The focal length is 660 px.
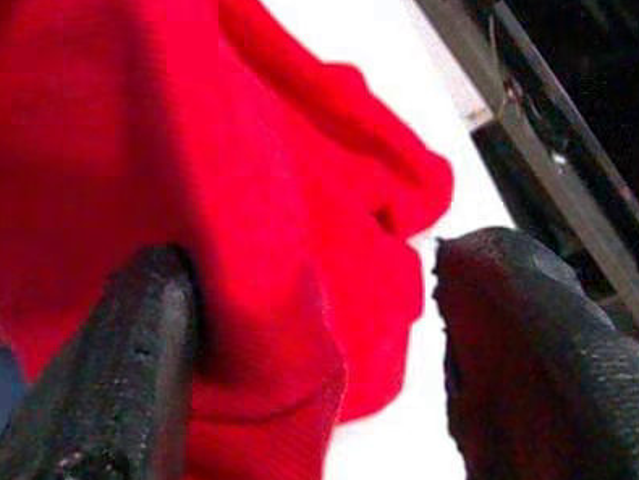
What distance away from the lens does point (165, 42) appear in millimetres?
95

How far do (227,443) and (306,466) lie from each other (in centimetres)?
1.4

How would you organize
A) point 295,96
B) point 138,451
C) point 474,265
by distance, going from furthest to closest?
point 295,96 → point 474,265 → point 138,451

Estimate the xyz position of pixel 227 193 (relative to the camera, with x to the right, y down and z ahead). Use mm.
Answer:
(-14, -7, 96)

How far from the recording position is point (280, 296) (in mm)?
98

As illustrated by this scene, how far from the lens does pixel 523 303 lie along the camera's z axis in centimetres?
7.7

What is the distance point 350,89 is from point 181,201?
0.317 meters

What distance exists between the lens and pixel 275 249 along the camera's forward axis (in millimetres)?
100

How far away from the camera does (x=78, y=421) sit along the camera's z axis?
0.061m

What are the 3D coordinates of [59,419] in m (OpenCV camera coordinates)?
(-0.025, 0.017, 0.061)

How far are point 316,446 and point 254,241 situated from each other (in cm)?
3.8

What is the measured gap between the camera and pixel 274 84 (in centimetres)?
35.2

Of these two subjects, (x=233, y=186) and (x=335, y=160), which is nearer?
(x=233, y=186)

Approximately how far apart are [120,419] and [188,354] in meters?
0.022

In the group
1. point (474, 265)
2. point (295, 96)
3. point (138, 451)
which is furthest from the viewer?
point (295, 96)

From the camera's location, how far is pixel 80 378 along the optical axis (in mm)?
65

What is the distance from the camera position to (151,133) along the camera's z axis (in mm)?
97

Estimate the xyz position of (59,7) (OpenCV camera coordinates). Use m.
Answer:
(-0.039, -0.035, 0.092)

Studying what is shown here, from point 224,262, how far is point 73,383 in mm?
32

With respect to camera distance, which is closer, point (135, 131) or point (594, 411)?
point (594, 411)

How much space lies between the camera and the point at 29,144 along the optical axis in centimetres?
10.2

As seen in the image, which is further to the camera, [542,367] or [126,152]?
[126,152]

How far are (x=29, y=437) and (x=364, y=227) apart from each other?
1.000 feet
